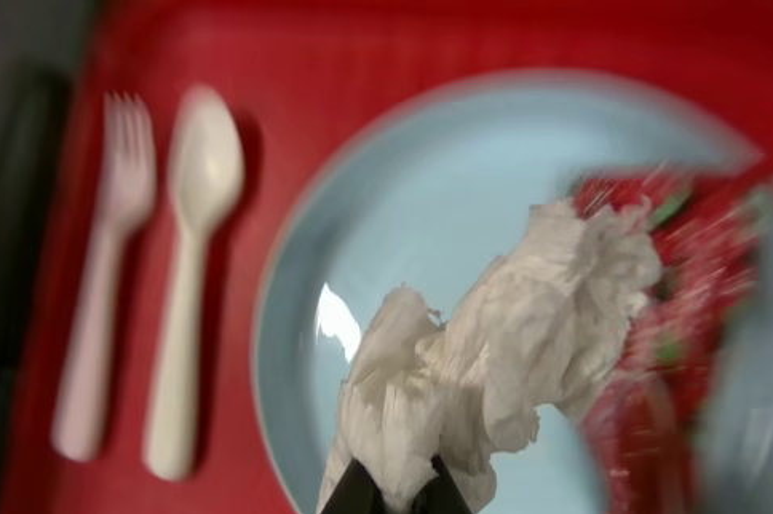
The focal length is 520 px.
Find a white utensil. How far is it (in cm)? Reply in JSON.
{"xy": [206, 162], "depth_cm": 20.9}
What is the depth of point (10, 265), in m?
0.230
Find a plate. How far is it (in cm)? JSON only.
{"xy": [412, 209], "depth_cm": 19.1}
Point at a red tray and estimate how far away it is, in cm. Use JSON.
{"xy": [310, 64], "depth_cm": 20.9}
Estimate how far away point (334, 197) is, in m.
0.189
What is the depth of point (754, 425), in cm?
15.6
